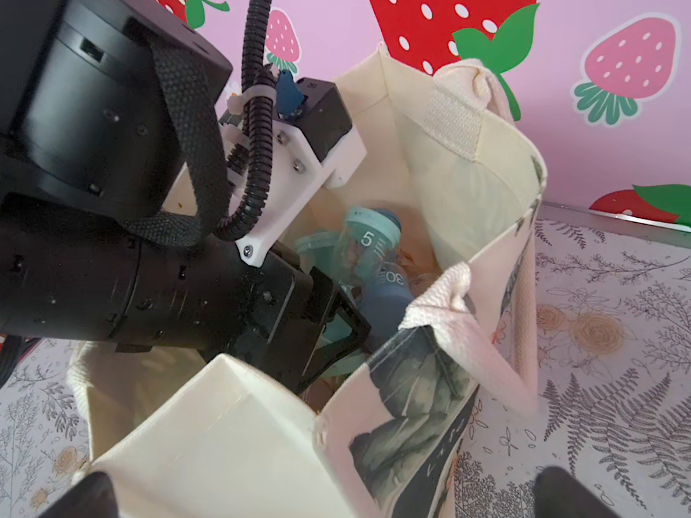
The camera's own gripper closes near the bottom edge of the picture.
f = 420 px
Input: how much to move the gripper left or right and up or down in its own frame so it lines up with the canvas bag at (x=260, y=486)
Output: 3.1 centimetres left and 9.4 centimetres down
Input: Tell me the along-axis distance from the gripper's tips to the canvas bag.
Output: 7.3 centimetres
